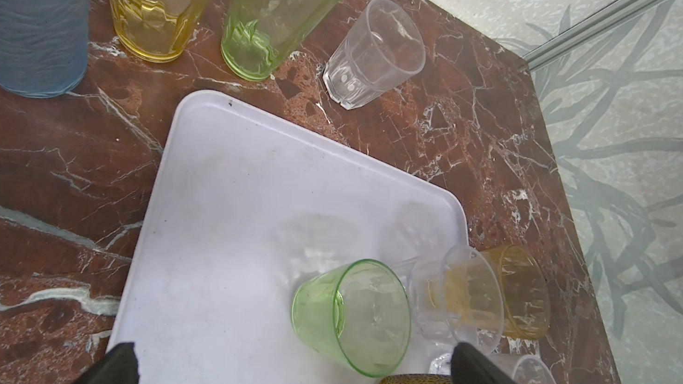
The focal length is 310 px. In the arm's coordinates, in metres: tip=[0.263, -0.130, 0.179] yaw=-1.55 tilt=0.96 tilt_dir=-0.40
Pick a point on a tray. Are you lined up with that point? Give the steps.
Tray: at (271, 204)
Where the gripper would land if lowered vertically: (181, 334)
Error right in the image ≈ 0.069 m
Error up in the image ≈ 0.104 m
Image right, in the arm's axes = (cos(yaw), sin(yaw)) = (cos(-1.55), sin(-1.55)) = (0.021, -1.000)
Image up, in the arm's axes = (-sin(yaw), cos(yaw)) = (1.000, 0.021)
Move = error right × image right + error up × image up = 0.069 × (0.021, -1.000) + 0.104 × (1.000, 0.021) = (0.105, -0.067) m
New position = tip + move = (0.263, -0.130) + (0.105, -0.067) = (0.368, -0.197) m
Distance to move = √(0.105² + (-0.067)²) = 0.125 m
Lined up (within 0.02 m)? 0.125 ≥ 0.02, so no
